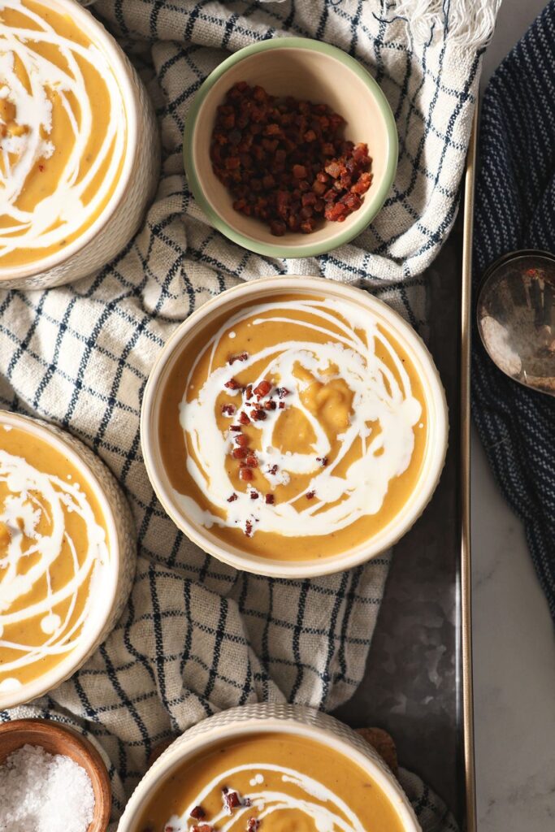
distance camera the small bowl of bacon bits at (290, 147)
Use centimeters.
57 cm
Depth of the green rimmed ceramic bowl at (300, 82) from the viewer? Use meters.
0.57 m
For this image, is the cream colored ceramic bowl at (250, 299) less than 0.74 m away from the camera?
Yes
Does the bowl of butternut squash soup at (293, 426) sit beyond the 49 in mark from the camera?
No
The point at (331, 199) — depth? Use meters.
0.56 m
